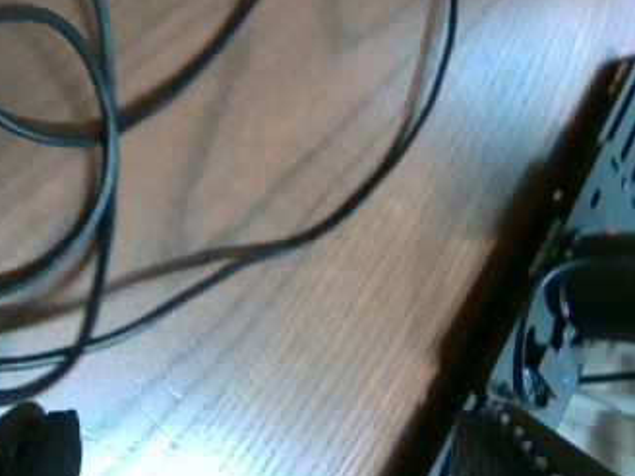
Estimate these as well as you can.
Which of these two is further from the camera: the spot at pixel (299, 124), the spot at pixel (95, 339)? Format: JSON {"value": "spot at pixel (299, 124)"}
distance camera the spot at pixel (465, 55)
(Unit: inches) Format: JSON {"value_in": 14.8}
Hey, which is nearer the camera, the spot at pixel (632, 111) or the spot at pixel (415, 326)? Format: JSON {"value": "spot at pixel (415, 326)"}
